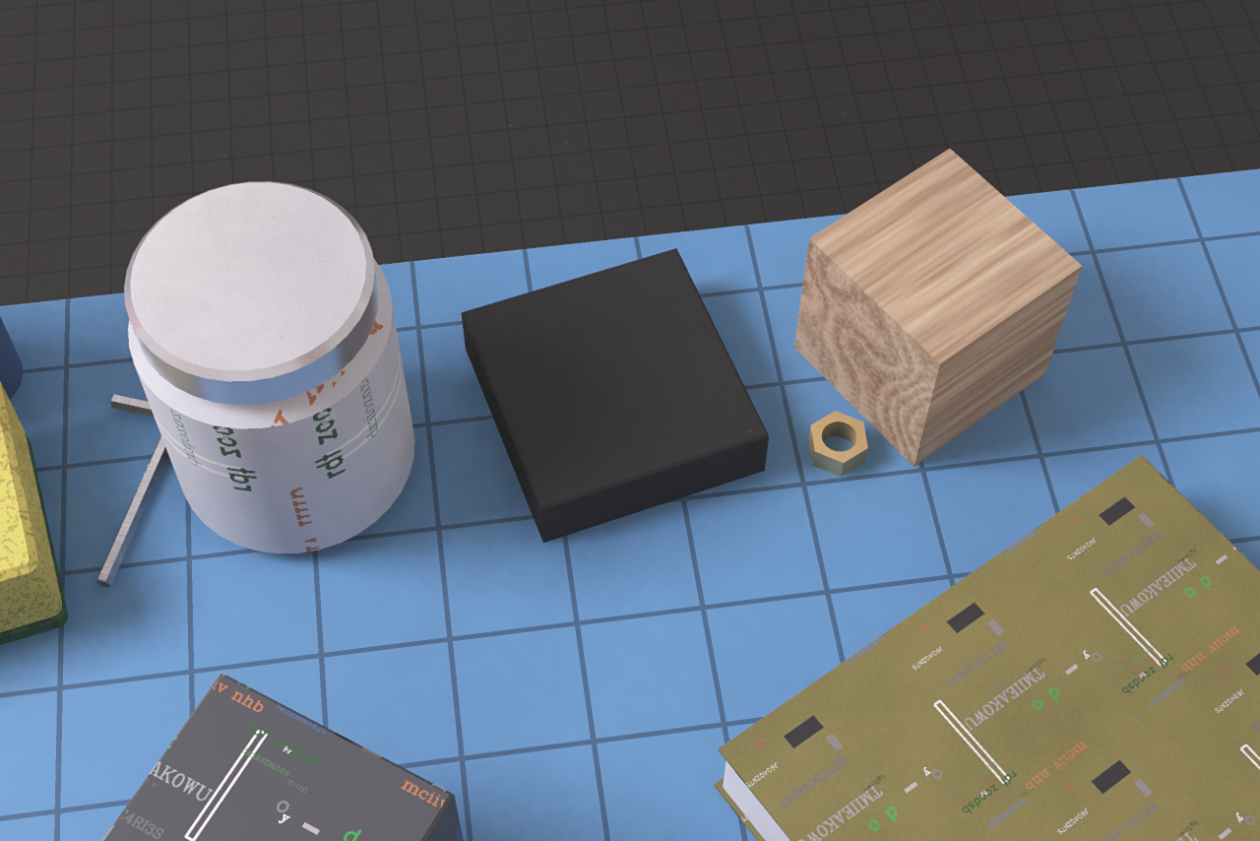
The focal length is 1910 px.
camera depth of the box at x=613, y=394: 56.6 centimeters.
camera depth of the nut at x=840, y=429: 58.0 centimeters.
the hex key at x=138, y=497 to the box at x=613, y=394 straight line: 14.4 centimeters.
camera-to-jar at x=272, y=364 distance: 48.3 centimeters.
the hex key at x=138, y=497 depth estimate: 56.5 centimeters.
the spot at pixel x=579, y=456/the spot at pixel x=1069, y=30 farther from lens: The spot at pixel x=1069, y=30.
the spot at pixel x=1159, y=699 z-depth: 50.9 centimeters.
